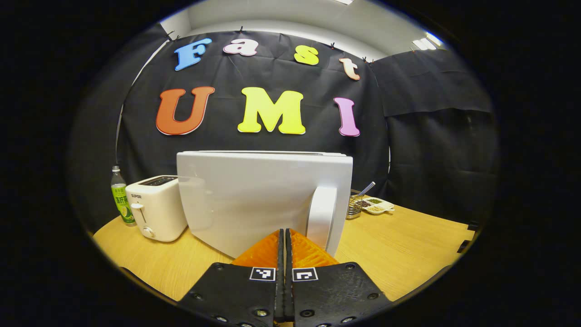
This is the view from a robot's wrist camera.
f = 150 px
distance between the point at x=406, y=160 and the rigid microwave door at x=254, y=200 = 1.09 metres
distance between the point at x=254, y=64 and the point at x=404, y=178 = 1.32 metres
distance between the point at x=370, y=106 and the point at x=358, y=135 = 0.37 metres
